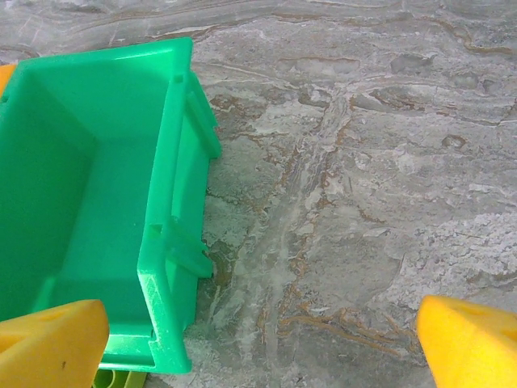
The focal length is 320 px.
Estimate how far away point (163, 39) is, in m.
0.32
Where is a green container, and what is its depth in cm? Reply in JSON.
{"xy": [108, 141], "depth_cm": 26.1}
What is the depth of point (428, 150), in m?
0.21
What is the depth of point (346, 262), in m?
0.19
